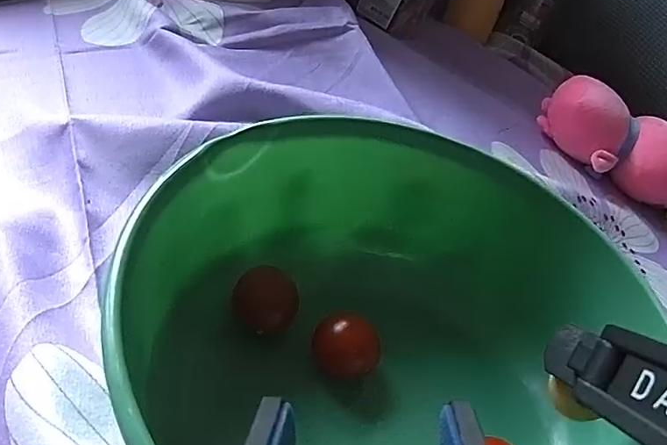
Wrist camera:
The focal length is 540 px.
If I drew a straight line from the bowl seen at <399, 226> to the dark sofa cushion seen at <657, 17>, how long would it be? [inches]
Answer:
Roughly 22.3 in.
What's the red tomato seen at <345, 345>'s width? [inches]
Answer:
About 1.1 in across.
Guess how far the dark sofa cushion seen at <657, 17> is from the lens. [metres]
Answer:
Looks like 0.564 m.
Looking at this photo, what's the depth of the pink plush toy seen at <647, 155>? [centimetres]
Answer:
I'd say 46.1 cm.
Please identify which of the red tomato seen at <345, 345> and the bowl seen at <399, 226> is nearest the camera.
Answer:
The red tomato is nearer the lens.
